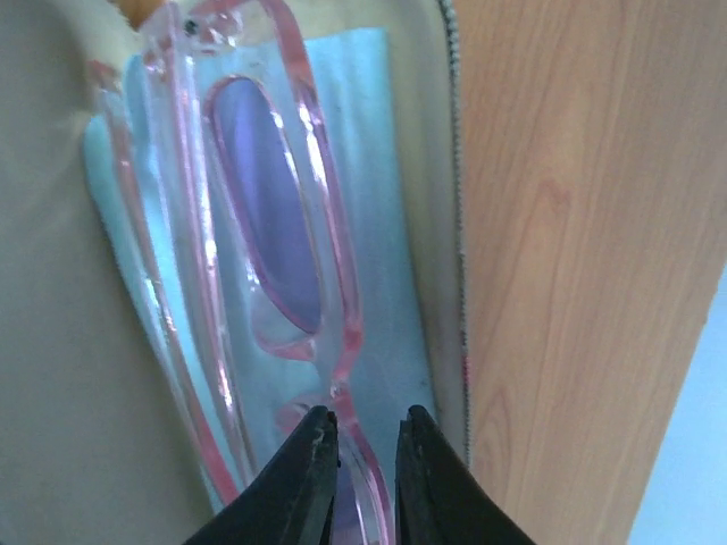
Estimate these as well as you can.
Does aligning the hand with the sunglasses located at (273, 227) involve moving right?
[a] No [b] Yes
a

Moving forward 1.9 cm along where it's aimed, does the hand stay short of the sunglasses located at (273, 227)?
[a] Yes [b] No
a

